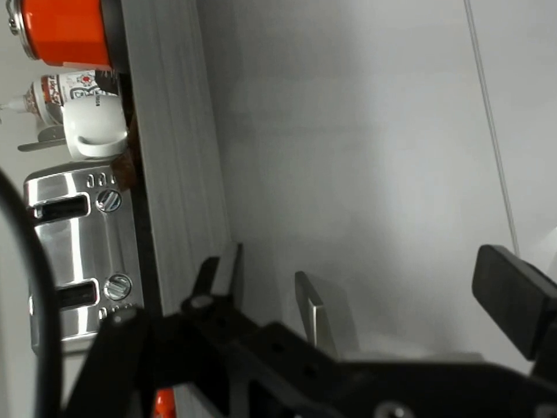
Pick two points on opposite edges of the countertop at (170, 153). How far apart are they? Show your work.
Physical size ≈ 3.8 cm
Edge pixels: (141, 157), (217, 147)
Apparent size = √((217 - 141)² + (157 - 147)²) = 77 px
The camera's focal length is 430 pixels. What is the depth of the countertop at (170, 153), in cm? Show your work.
Depth = focal length · physical size / apparent size = 430 · 3.8 / 77 = 21.2 cm
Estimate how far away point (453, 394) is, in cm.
8.7
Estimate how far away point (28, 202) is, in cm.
57.6
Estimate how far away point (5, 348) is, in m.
0.715
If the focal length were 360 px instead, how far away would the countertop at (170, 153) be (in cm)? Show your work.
Depth = focal length · physical size / apparent size = 360 · 3.8 / 77 = 17.8 cm
